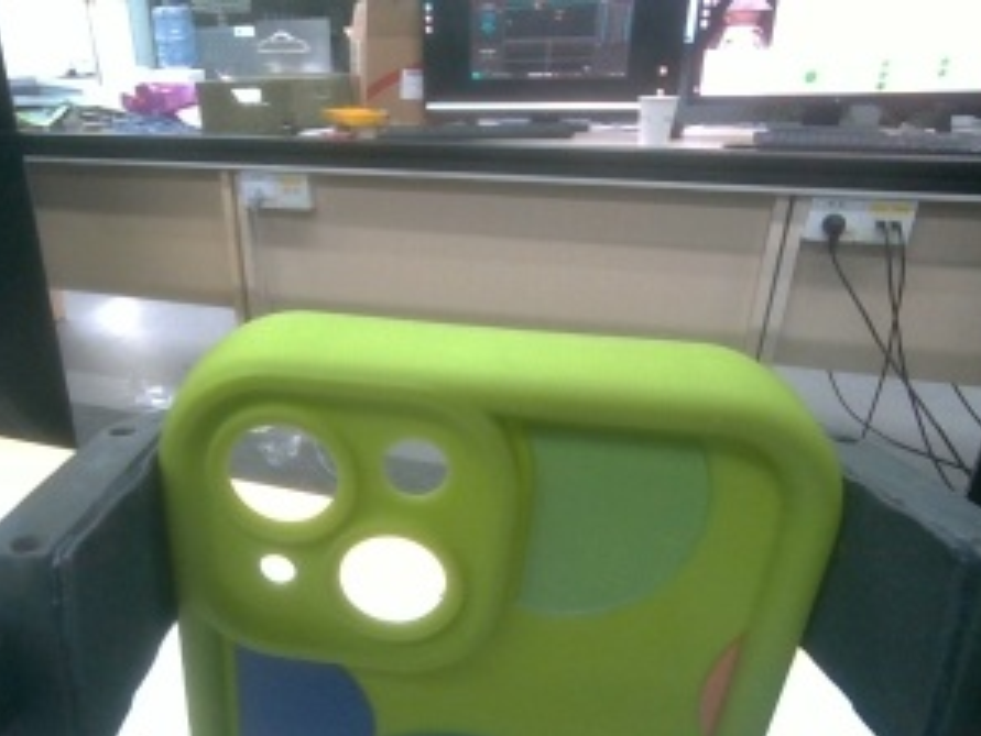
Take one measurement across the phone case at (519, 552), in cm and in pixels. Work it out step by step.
Real size ≈ 7.6 cm
Edges: (173, 552), (827, 552)
Size in pixels = 827 - 173 = 654 px
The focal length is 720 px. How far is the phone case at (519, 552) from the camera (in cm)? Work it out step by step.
Depth = focal length * real size / size in pixels = 720 * 7.6 / 654 = 8.4 cm
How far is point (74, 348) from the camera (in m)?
2.503
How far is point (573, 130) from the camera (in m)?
1.630
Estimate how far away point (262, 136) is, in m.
1.125
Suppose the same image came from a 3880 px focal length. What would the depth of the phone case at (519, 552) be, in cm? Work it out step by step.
Depth = focal length * real size / size in pixels = 3880 * 7.6 / 654 = 45.1 cm
